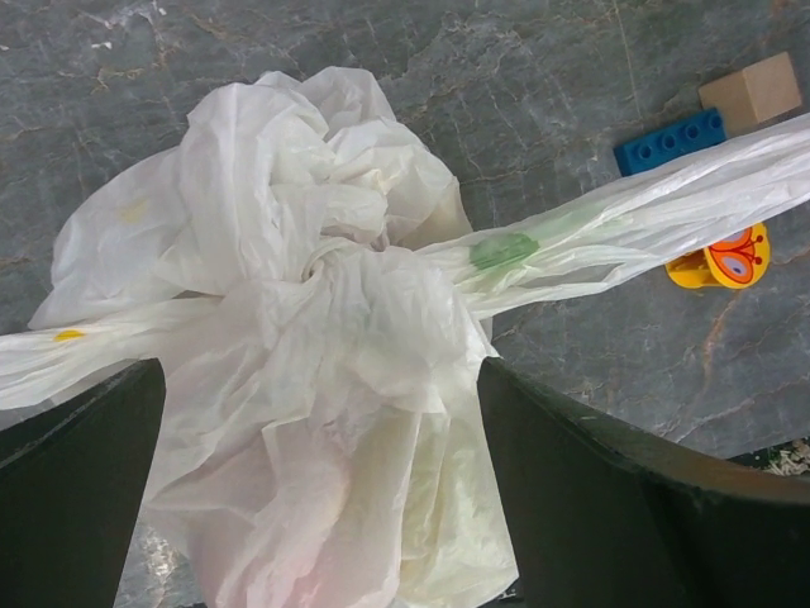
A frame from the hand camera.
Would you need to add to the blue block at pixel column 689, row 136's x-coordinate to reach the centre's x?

No.

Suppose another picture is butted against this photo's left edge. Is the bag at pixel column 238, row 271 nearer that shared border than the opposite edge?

Yes.

